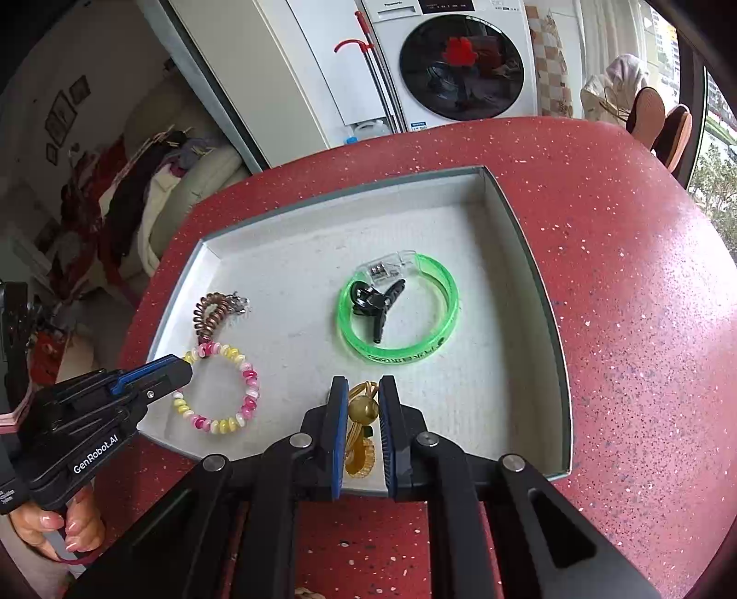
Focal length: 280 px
Q1. How far into the scene is the point at [283, 275], counting from the camera, in cm? Leave out the unit.
A1. 23.5

Q2. Compute the depth of the point at [597, 290] in camera coordinates. In cm, please. Leave out the unit.
A2. 14.1

Q3. Does the point at [519, 143] sit beyond the 60 centimeters mark from the camera? Return a boolean.
A3. false

Q4. Give the depth of the point at [223, 201] relative to the camera. In cm, please. Leave out the unit.
A4. 40.0

Q5. How far away from the viewer does the point at [582, 278] sit, in cm? Leave out the unit.
A5. 14.9

Q6. How far is the point at [582, 278] away from the point at [283, 275], in cm? Leave out the unit.
A6. 23.4

Q7. Need to know the nearer one: the point at [527, 298] or the point at [316, 365].
A7. point at [527, 298]

